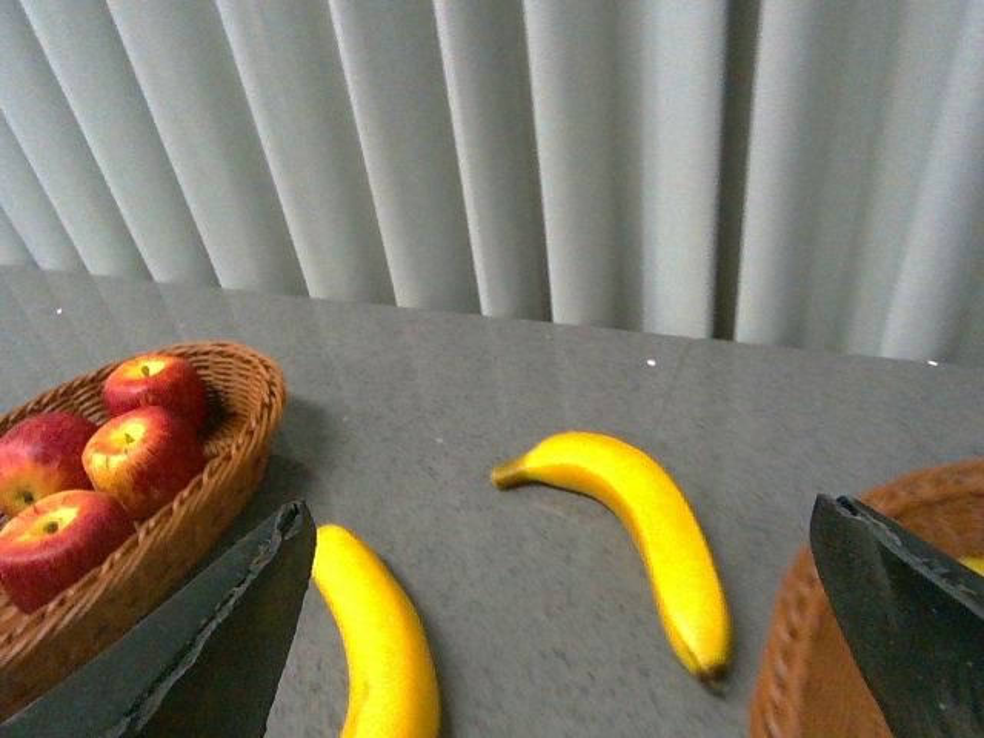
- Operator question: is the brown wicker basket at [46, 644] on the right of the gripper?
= Nope
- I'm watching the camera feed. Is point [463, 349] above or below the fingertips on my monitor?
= Above
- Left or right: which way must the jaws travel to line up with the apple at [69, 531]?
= left
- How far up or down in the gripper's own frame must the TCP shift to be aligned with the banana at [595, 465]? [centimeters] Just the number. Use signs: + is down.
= +16.8
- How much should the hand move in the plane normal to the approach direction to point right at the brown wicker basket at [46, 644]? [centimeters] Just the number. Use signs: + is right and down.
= (-21.7, +18.2)
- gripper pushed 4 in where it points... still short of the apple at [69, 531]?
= Yep
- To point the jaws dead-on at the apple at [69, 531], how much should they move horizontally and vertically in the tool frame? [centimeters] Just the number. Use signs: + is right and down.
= (-24.6, +17.6)
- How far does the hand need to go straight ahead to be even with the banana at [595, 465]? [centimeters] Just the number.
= 22.6
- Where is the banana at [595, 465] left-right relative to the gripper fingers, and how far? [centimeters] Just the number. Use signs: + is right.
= +5.5
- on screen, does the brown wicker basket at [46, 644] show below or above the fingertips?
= Below
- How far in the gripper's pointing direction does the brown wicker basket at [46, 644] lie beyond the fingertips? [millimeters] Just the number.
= 107
